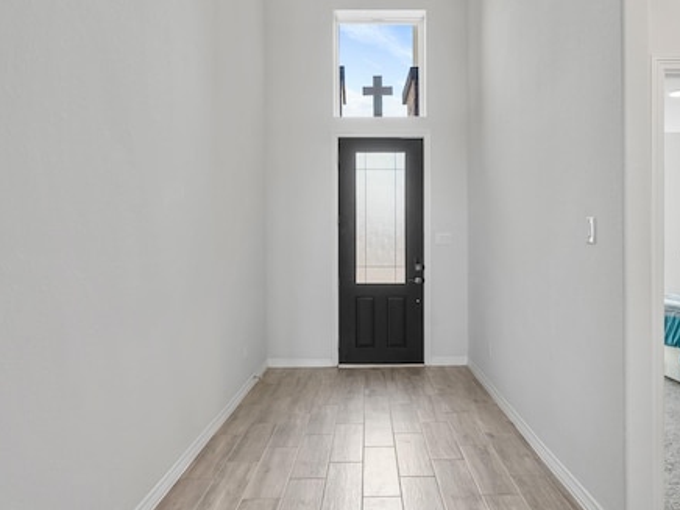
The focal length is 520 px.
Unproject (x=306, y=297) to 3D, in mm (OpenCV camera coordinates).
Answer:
(-309, 398, 4966)

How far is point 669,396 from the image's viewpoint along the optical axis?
3.89m

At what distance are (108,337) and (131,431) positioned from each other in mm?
444

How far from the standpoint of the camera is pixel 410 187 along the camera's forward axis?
4.94 m

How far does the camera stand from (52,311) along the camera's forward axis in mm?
1613

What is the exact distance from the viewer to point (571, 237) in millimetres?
2387

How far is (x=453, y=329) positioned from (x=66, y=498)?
3.76 m

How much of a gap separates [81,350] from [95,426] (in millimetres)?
295

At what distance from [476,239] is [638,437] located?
2.73 meters

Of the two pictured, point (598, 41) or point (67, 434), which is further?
point (598, 41)

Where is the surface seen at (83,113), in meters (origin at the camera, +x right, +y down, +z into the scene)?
(-0.86, -0.48, 1.79)

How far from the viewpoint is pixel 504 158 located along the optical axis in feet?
11.7

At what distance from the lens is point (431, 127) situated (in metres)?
4.83

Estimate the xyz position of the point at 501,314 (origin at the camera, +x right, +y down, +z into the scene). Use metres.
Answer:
(1.17, 0.43, 3.68)

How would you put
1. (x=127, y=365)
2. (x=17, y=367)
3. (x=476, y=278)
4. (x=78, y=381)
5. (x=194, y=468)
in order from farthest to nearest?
(x=476, y=278)
(x=194, y=468)
(x=127, y=365)
(x=78, y=381)
(x=17, y=367)

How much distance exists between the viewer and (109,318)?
1965 mm

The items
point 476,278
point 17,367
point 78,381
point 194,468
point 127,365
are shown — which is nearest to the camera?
point 17,367

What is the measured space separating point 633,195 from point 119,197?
1960 millimetres

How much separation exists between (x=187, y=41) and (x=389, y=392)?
285 cm

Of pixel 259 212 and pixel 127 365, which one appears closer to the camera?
pixel 127 365

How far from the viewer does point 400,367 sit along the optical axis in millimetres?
4895

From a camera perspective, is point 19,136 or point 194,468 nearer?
point 19,136

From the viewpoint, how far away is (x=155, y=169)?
239 centimetres
